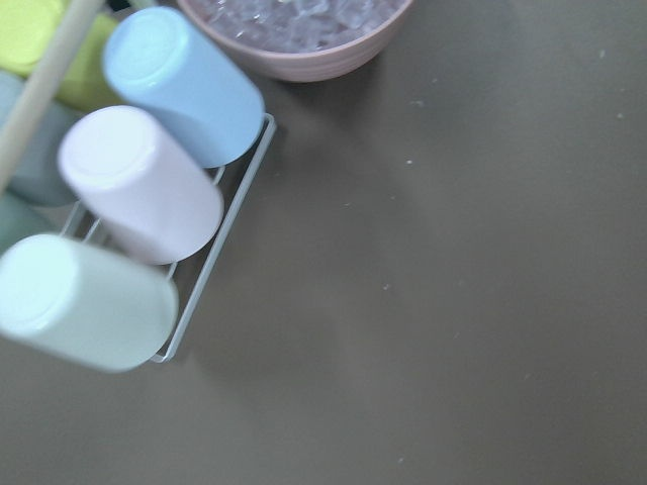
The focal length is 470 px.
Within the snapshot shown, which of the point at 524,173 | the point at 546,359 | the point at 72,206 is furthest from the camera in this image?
the point at 72,206

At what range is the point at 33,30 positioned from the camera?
10.73 inches

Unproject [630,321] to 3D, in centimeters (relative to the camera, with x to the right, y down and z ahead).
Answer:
(23.7, 5.9, 36.2)

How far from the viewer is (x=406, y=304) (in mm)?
379

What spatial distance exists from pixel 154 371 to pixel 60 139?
0.644ft

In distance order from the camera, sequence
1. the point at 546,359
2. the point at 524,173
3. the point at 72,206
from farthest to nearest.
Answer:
1. the point at 72,206
2. the point at 524,173
3. the point at 546,359

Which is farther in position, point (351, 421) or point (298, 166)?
point (298, 166)

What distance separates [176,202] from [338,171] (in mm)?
167

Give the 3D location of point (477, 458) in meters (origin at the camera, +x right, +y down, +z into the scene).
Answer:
(0.116, 0.160, 0.353)

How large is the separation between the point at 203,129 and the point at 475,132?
0.764 ft

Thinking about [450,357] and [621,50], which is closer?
[450,357]

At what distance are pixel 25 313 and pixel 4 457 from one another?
0.24 metres

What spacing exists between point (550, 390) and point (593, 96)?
9.75 inches

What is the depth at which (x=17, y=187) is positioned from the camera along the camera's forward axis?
0.29 metres

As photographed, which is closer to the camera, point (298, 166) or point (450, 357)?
point (450, 357)

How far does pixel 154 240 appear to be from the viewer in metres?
0.29

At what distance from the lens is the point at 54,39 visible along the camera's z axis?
0.818 feet

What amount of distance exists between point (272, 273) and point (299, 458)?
147 mm

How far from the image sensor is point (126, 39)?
10.34 inches

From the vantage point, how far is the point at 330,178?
40.5 centimetres

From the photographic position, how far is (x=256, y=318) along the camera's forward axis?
388mm

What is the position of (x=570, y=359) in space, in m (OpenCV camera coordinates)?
(0.189, 0.088, 0.361)

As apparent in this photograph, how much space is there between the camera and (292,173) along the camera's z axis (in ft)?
1.34
